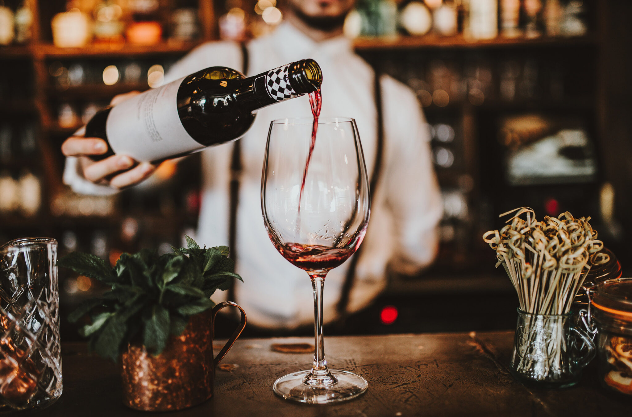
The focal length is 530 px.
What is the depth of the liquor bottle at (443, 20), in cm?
248.2
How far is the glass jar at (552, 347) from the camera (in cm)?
61.6
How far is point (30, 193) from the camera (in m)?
2.578
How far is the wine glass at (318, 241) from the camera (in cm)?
63.1
